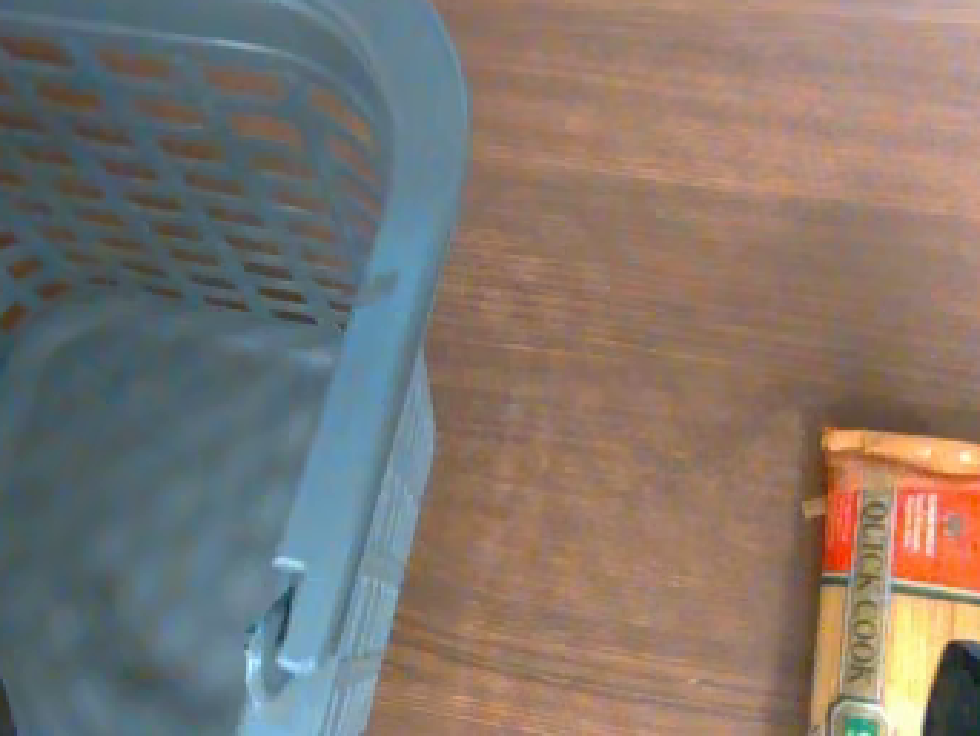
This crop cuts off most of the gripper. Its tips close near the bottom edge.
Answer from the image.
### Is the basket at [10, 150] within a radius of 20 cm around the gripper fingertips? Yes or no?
No.

